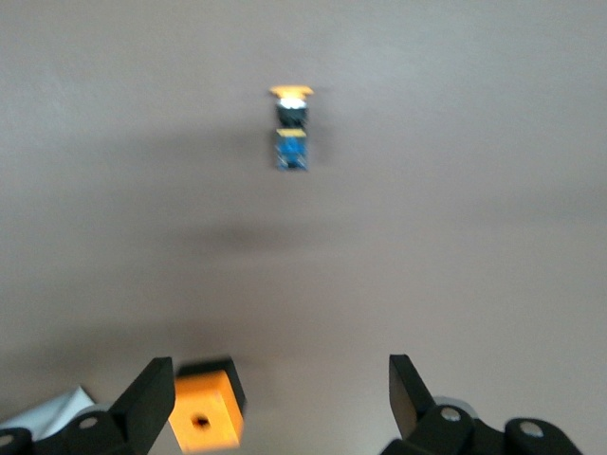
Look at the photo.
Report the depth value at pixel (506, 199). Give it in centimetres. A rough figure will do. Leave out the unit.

40

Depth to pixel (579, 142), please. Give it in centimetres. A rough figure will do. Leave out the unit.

37

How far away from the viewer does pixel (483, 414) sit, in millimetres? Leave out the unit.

493

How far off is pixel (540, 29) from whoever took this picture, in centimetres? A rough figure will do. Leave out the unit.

34

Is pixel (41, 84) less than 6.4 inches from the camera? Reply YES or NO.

NO

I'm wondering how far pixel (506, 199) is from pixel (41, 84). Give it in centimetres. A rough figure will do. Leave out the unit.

50

